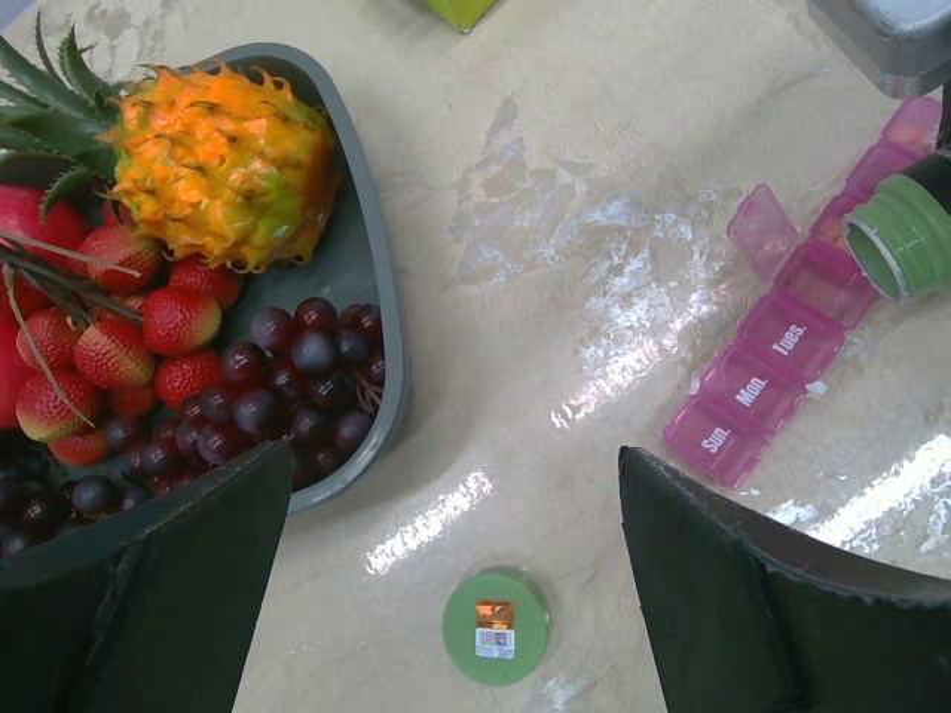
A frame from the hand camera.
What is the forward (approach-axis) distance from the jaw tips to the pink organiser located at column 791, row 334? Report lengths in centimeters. ~9.7 centimeters
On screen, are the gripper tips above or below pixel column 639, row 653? above
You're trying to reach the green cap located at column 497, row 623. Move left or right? right
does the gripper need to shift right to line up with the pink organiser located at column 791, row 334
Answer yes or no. yes
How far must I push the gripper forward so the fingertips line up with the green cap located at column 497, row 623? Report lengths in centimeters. ~0.6 centimeters
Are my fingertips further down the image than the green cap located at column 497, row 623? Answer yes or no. no
